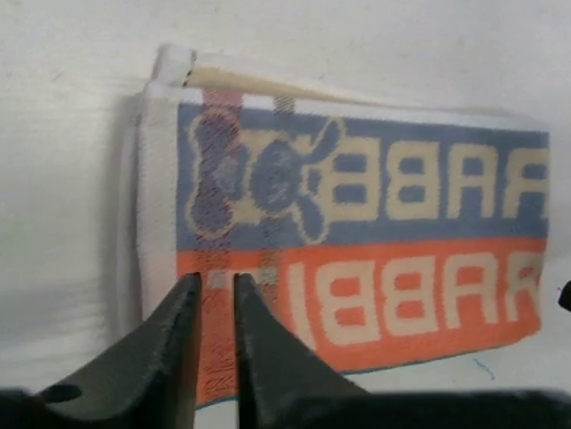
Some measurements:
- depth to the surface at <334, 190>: 10 inches
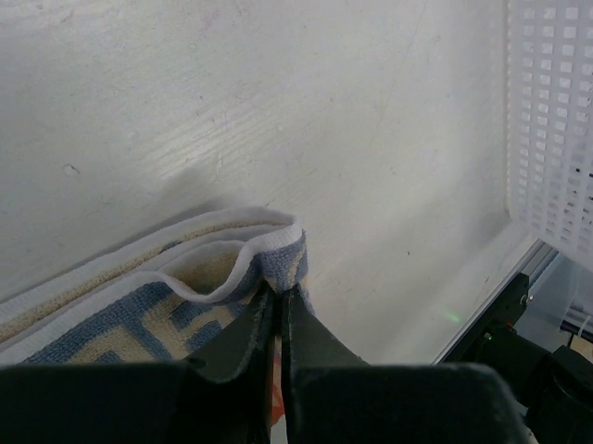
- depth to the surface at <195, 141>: 6 inches
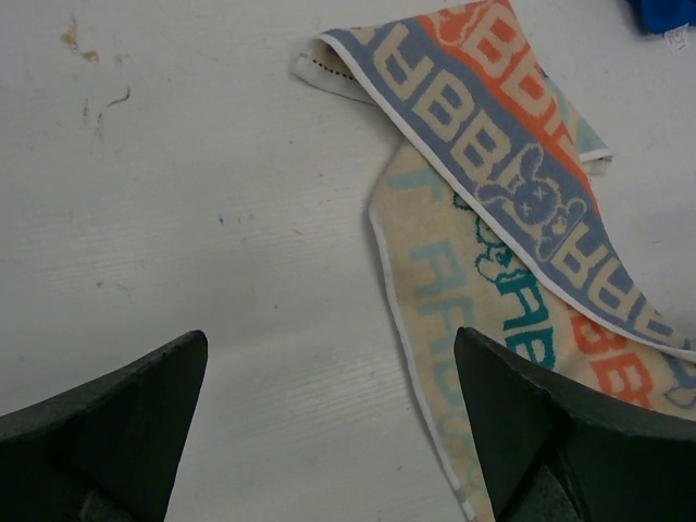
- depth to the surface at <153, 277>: 10 inches
